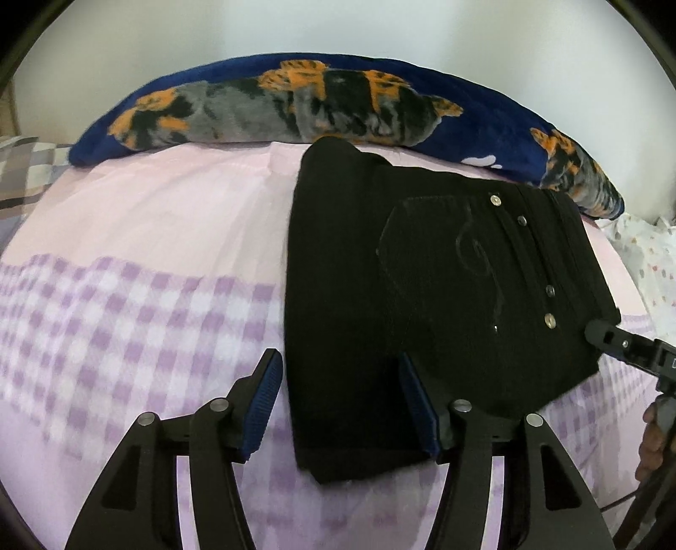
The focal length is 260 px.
Q1. Judging by depth only, is the blue patterned blanket located at (296, 106) nearer to the viewer than the pink-and-lilac checked bedsheet located at (127, 305)?
A) Yes B) No
A1. B

Q2. When you look at this picture and think about how far things are from the camera, which would you say is nearer, the spot at (304, 267) or the spot at (379, 158)?
A) the spot at (304, 267) B) the spot at (379, 158)
A2. A

Q3. i need the depth for the spot at (152, 142)
A) 218 mm B) 464 mm
A3. A

Q4. Distance from camera to the spot at (541, 314) minus distance to the spot at (301, 403): what is it?
A) 33 mm B) 7 mm C) 3 mm D) 15 mm
A4. A

